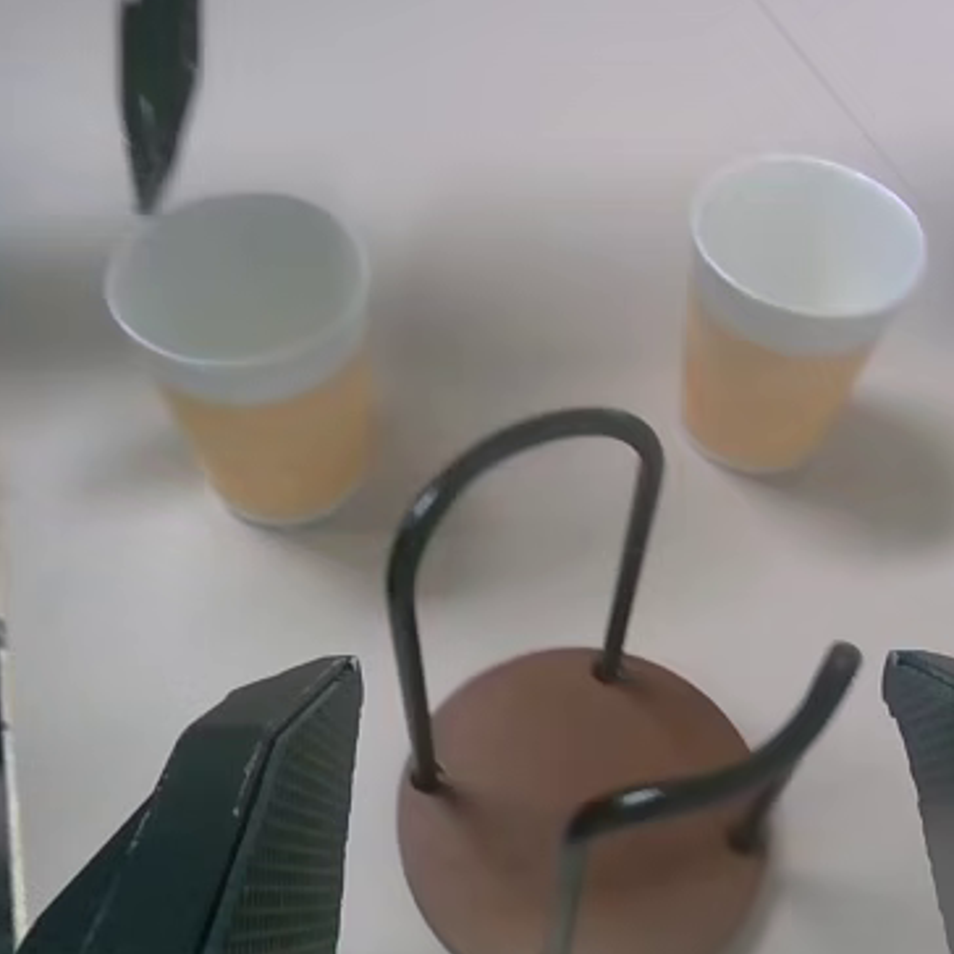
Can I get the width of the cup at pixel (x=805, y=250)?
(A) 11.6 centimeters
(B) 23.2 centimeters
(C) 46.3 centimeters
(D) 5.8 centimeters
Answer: (D) 5.8 centimeters
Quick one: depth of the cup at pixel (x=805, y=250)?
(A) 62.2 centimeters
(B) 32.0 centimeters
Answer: (B) 32.0 centimeters
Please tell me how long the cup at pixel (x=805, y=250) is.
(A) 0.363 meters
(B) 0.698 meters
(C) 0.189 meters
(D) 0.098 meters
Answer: (D) 0.098 meters
